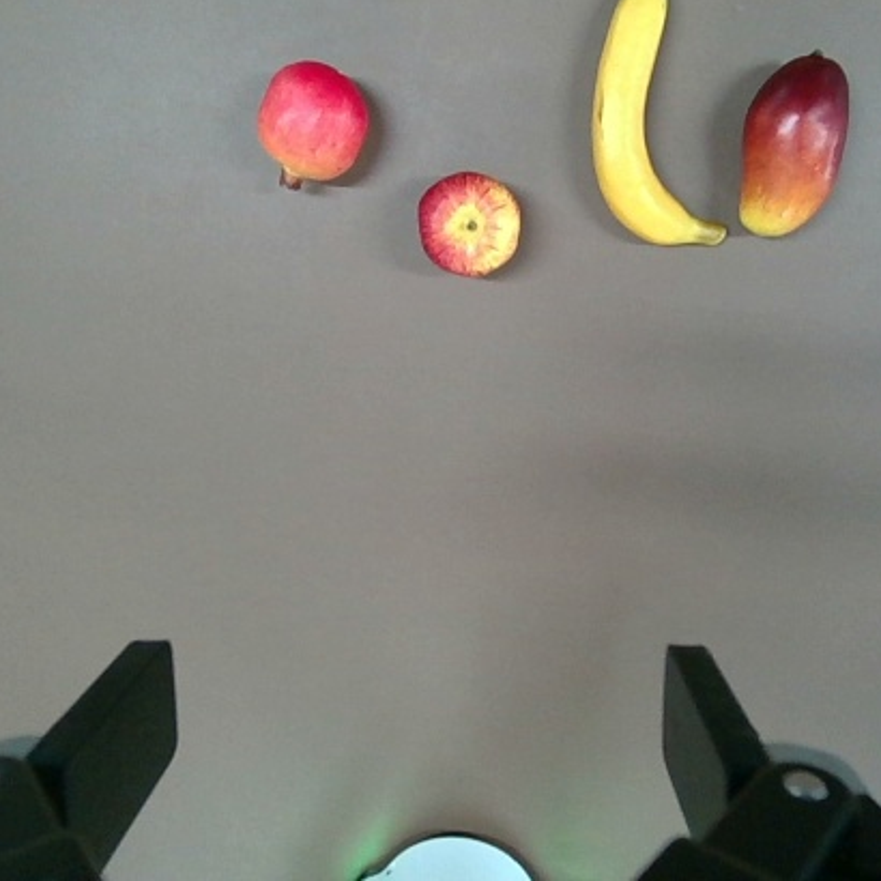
Prompt: I need the approach-axis distance from the fingertips to the apple located at column 469, row 226. Roughly is fine.
Response: ~417 mm

Prompt: Give the up/down error between the gripper's forward axis and the apple located at column 469, row 226, measured in the wrist camera view. Roughly is fine.
Response: up by 127 mm

Prompt: how much do we shift the wrist sideways to center the fingers on the apple located at column 469, row 226
Roughly is fine.
Response: right by 8 mm

